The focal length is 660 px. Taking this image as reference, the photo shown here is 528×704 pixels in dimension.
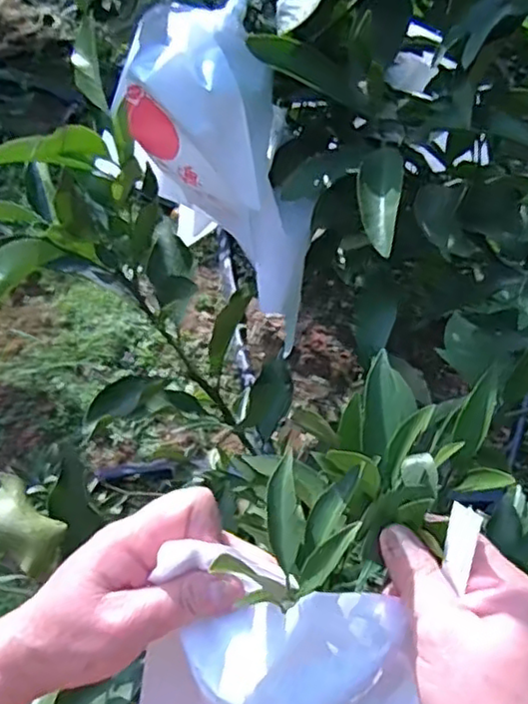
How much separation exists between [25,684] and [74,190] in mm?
295

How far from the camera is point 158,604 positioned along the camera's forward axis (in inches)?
11.20

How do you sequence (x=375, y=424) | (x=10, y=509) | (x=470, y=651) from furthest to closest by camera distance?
(x=10, y=509) > (x=375, y=424) > (x=470, y=651)

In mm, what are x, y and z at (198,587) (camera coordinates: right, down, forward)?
(-30, 106, 291)

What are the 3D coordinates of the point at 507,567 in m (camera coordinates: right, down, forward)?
(0.104, 0.092, 0.269)

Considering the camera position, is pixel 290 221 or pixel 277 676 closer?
pixel 277 676

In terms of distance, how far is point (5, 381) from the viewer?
1.799 meters

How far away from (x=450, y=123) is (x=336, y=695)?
0.290 meters

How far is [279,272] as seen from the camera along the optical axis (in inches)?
18.02

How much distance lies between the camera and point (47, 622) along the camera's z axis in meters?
0.285

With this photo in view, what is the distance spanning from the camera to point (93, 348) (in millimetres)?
1828

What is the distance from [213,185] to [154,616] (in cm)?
26.4

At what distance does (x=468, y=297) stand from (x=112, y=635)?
309mm

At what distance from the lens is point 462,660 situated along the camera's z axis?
244 millimetres

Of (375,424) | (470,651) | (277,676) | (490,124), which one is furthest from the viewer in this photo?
(490,124)

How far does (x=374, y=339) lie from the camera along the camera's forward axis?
44.2 cm

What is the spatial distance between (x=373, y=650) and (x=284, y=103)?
330 millimetres

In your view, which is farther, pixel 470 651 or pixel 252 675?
pixel 252 675

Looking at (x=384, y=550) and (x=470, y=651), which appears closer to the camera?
(x=470, y=651)

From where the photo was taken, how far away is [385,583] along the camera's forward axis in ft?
0.963

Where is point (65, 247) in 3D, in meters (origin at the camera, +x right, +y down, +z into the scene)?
(-0.134, -0.070, 0.457)

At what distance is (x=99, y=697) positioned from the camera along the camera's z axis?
0.428m

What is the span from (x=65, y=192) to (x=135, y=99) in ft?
0.253
